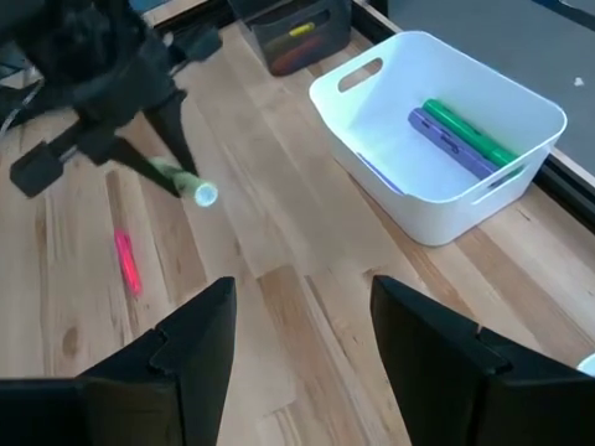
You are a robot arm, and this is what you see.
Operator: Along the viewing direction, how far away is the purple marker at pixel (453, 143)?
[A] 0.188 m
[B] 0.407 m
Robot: [B]
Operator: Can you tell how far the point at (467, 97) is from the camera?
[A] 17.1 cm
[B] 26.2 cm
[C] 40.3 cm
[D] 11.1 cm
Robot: [C]
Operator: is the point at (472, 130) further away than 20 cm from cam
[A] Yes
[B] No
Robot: [A]
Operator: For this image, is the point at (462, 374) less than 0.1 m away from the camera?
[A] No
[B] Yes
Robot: [B]
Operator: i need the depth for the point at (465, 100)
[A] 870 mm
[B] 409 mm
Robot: [B]
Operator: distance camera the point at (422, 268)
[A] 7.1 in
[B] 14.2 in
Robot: [B]
